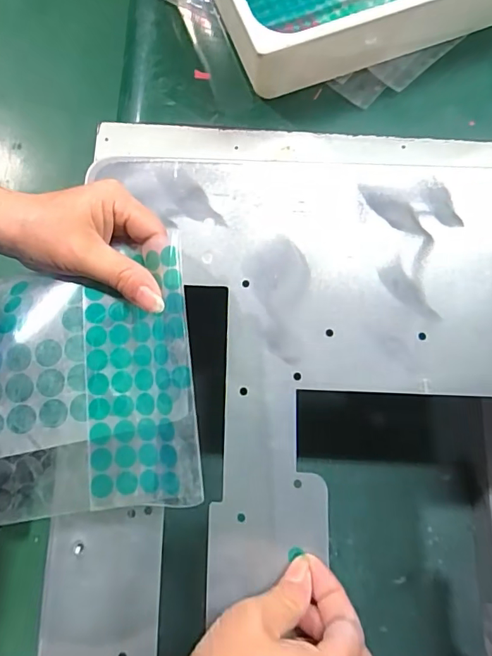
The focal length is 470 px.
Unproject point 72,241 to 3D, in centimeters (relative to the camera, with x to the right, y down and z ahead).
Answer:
(-9.5, -4.8, 24.6)

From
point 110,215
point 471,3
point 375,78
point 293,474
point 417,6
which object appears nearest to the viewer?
point 110,215

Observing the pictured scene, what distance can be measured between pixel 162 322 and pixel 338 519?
278 millimetres

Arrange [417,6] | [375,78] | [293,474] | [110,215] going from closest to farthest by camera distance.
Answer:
1. [110,215]
2. [293,474]
3. [417,6]
4. [375,78]

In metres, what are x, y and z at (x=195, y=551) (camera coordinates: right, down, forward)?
(-0.044, 0.173, 0.422)

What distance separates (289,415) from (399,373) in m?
0.076

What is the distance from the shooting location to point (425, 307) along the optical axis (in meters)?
0.324

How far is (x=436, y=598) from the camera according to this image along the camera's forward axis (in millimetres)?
456

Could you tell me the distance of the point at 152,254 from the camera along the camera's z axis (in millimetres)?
261

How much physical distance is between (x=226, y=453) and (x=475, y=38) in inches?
19.58

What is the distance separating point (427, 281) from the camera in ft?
1.063

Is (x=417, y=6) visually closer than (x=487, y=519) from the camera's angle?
Yes

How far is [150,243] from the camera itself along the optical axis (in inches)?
10.40

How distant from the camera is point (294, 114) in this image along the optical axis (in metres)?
0.459

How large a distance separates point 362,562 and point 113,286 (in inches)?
13.17

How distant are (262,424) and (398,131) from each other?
32.5 cm

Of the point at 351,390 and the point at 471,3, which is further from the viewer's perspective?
the point at 471,3

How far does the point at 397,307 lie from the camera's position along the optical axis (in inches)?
12.75

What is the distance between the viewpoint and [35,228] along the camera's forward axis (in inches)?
9.78

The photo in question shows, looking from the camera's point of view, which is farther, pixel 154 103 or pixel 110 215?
pixel 154 103

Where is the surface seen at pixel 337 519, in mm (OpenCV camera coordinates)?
(75, 156, 454)

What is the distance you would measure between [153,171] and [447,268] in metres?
0.209

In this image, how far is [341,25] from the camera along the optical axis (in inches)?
13.39
